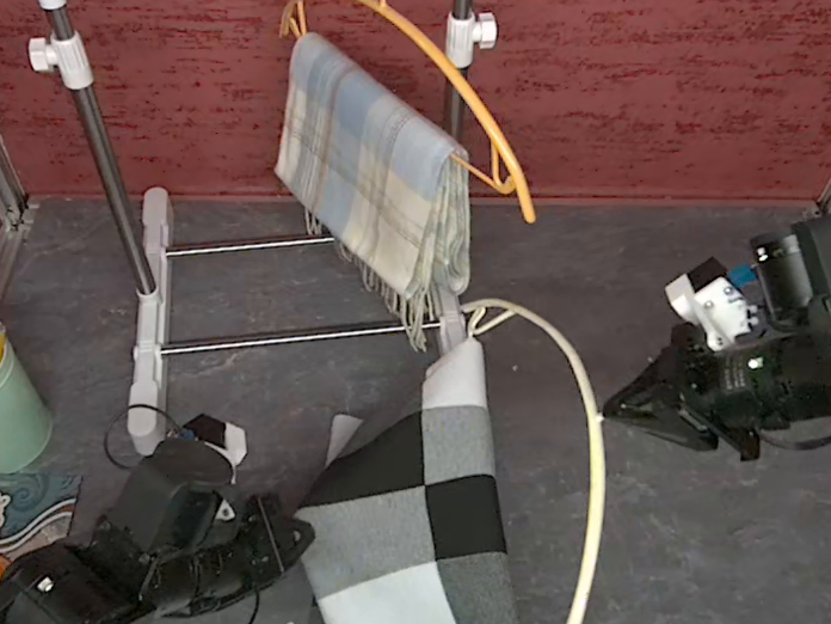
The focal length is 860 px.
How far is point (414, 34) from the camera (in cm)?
76.9
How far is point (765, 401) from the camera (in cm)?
57.2
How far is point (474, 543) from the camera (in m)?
0.733
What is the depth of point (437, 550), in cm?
72.7
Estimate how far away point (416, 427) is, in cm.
79.7
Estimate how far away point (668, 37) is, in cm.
106.0
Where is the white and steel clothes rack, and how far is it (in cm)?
(140, 227), 115.5 cm
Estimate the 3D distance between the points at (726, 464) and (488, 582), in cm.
41.7
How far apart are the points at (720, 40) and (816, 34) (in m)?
0.113
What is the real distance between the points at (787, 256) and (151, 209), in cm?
86.5
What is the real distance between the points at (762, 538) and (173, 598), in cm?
64.1
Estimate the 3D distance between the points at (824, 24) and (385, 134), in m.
0.586
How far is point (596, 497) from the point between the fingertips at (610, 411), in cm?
7.0
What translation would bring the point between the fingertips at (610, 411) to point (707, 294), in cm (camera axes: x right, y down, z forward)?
6.6, -9.4, -3.1
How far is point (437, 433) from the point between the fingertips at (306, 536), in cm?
14.8
